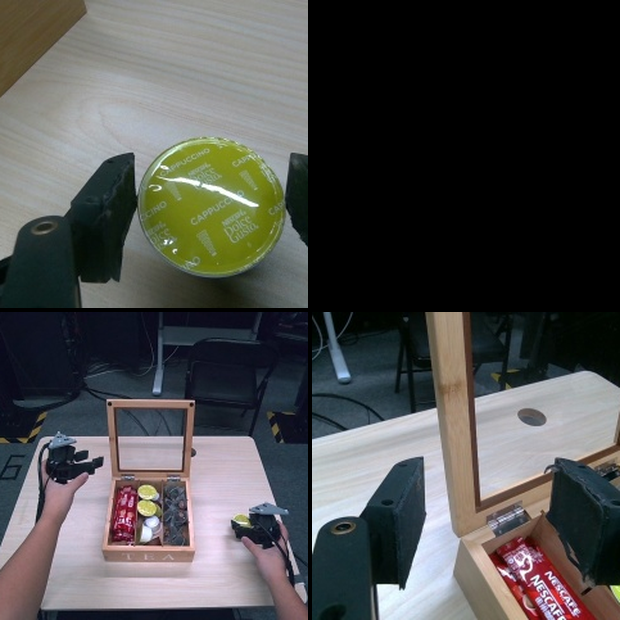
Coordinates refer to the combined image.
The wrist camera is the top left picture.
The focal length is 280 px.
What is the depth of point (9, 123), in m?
0.16
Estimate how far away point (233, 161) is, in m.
0.09
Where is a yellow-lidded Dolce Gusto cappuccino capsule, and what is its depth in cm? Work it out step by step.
Position in the image: (212, 205)
Edge pixels: (160, 155), (262, 257)
Size in pixels = sqrt((262 - 160)^2 + (257 - 155)^2) = 144 px
Real size: about 4.3 cm
Depth = focal length * real size / size in pixels = 280 * 4.3 / 144 = 8.4 cm
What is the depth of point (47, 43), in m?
0.19
